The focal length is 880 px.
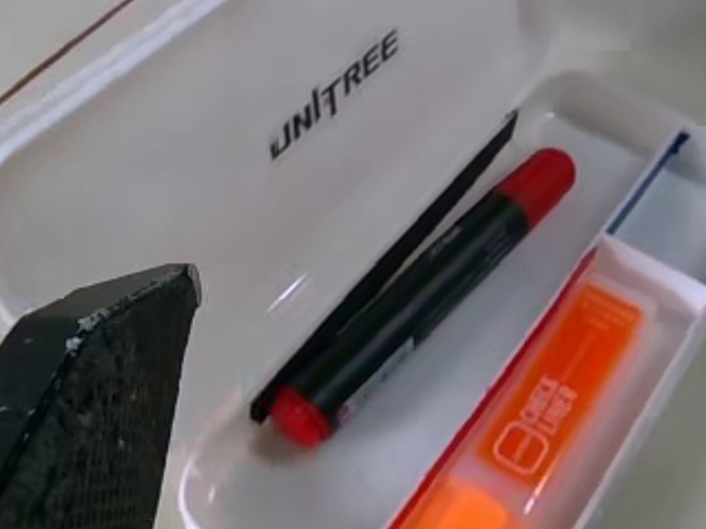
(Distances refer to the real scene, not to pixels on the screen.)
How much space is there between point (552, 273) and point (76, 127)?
5.99 inches

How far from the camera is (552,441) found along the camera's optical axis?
218 millimetres

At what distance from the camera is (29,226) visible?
170 millimetres

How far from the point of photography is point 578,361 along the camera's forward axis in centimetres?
23.2

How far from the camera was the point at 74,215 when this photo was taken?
17.7 cm

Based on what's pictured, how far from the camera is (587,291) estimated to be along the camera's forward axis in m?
0.247

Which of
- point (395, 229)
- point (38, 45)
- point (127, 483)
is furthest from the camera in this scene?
point (38, 45)

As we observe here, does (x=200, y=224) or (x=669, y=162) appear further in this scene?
(x=669, y=162)

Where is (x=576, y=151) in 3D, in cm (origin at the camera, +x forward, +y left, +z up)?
(29.4, -7.6, 3.9)

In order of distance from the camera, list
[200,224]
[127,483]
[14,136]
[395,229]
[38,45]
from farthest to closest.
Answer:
[38,45], [395,229], [200,224], [14,136], [127,483]

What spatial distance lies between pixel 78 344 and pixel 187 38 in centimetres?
12.5

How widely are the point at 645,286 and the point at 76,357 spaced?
0.702 feet

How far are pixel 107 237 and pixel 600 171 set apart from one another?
0.559 ft

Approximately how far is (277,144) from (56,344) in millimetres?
150

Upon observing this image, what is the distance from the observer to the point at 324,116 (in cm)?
23.0

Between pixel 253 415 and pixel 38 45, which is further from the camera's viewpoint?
pixel 38 45

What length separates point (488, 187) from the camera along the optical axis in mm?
282

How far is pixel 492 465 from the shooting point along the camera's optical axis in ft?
0.712

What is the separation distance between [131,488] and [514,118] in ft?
0.764

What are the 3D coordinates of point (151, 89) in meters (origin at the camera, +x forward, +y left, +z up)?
(0.183, 0.041, 0.036)

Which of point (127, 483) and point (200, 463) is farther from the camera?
point (200, 463)

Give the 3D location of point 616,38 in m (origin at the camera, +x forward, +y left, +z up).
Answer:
(0.329, -0.101, 0.087)

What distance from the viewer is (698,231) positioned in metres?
0.272
